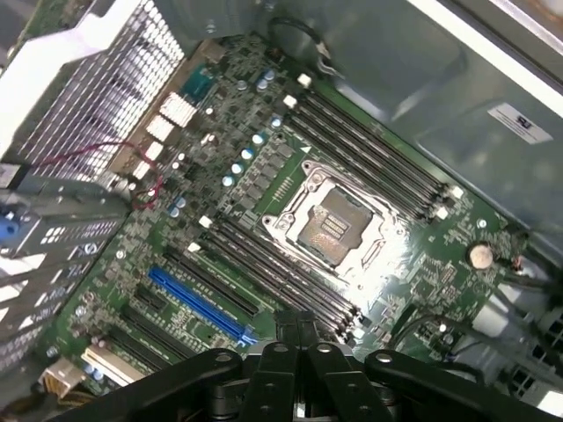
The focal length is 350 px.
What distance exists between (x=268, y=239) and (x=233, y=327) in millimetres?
76

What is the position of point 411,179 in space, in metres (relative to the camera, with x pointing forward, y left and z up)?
(0.284, -0.107, 0.029)

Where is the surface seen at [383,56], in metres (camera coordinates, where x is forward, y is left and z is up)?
(0.203, -0.060, 0.094)

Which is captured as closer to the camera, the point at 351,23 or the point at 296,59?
the point at 351,23

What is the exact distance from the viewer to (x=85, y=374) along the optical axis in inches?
11.24

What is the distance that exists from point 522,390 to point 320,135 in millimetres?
271

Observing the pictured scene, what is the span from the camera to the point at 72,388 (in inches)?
10.97

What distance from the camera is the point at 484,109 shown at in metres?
0.186

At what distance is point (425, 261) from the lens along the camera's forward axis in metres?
0.289

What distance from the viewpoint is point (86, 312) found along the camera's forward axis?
286 millimetres

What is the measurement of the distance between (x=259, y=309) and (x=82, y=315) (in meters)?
0.148

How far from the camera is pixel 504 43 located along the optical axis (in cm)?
13.8

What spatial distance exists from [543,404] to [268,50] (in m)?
0.314

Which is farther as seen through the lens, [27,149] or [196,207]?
[196,207]

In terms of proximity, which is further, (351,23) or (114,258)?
(114,258)

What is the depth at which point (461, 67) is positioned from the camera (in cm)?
16.7

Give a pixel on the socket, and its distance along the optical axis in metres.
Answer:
[339, 220], 0.285 metres

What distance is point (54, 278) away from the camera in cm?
23.9
